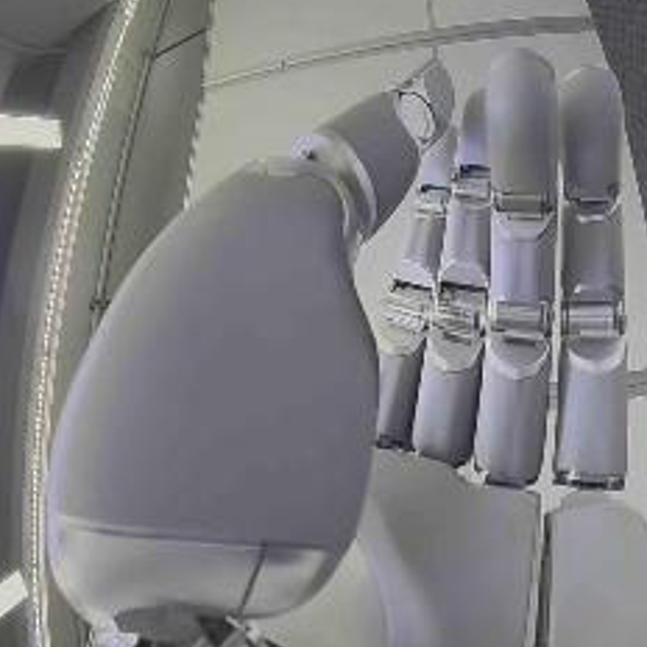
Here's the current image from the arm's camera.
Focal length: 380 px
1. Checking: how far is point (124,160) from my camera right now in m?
Roughly 1.63 metres from the viewpoint.
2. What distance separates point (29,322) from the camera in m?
The depth is 1.17 metres.
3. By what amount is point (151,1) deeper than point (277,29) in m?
Depth difference is 0.59 metres.
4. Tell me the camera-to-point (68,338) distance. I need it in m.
Its depth is about 1.37 metres.
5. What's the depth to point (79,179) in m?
It's 1.39 metres away.
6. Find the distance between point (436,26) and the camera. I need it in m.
Around 0.93 metres.
